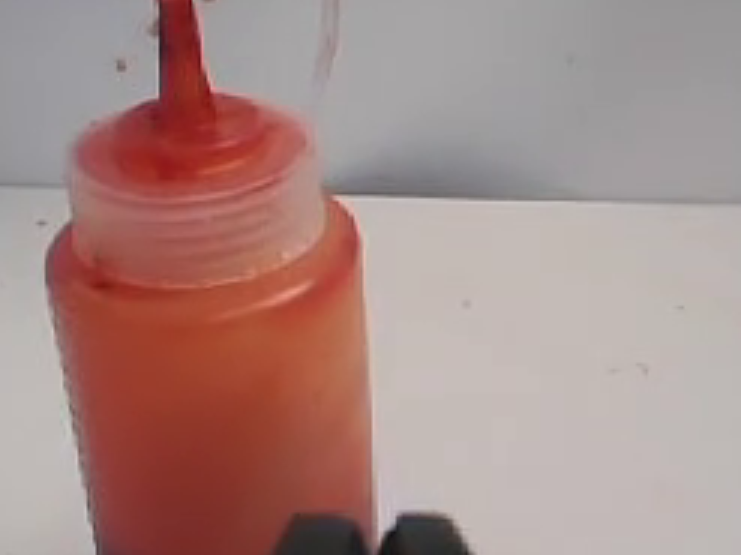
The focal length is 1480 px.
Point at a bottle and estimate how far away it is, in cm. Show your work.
Position in the image: (205, 256)
Opposite edges: (64, 366), (363, 312)
Apparent size = sqrt((363 - 64)**2 + (366 - 312)**2) = 304 px
True size ~ 7.1 cm
Depth = focal length * true size / apparent size = 1480 * 7.1 / 304 = 34.6 cm
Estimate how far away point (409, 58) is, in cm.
70.9
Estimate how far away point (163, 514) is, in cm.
34.8
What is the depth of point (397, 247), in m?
0.695
